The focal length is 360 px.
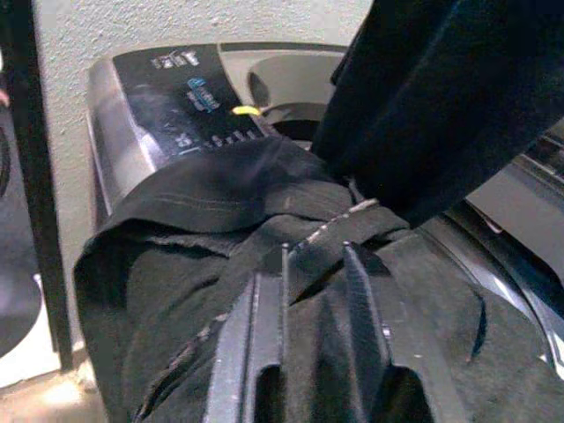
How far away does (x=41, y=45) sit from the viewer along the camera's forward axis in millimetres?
357

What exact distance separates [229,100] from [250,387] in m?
0.24

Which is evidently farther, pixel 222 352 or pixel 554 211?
pixel 554 211

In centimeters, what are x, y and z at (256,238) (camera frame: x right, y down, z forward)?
(-1.0, 1.2, 14.0)

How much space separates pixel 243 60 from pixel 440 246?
0.34m

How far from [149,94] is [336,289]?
217mm

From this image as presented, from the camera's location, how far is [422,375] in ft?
0.21

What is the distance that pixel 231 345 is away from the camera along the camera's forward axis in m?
0.07

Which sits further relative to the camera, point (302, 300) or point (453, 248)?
point (453, 248)

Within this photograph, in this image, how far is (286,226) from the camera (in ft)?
0.47

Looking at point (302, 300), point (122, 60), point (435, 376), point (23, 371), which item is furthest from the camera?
point (23, 371)

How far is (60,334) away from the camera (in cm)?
60.3

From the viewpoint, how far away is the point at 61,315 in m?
0.58

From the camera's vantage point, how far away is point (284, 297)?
0.270ft

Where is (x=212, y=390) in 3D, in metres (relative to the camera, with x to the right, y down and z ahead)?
(-0.012, 0.032, 0.062)

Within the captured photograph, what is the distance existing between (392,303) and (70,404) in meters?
0.76

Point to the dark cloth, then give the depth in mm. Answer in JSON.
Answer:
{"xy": [321, 234], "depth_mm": 134}

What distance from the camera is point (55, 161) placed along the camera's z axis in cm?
43.4
